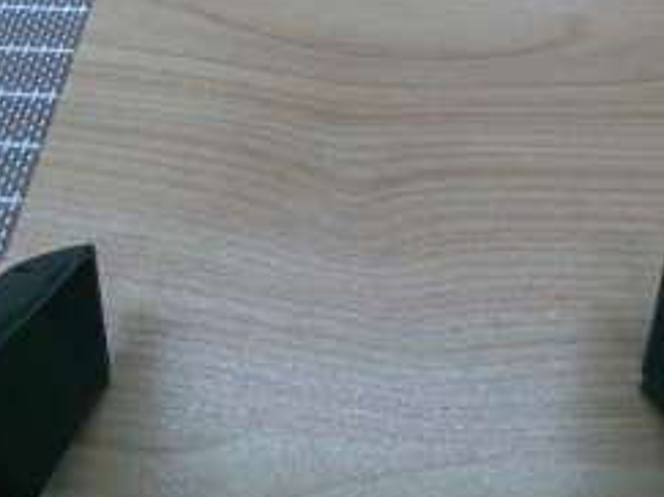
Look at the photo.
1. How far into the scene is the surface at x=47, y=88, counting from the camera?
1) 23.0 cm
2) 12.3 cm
2
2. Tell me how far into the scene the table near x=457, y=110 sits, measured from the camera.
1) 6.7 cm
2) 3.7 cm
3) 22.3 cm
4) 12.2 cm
4
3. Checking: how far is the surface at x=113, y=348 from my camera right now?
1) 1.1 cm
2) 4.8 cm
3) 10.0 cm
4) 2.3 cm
3
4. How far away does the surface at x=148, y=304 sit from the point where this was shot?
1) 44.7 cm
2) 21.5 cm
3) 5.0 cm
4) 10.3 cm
4
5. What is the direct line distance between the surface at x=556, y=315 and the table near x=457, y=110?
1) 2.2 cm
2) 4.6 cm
2
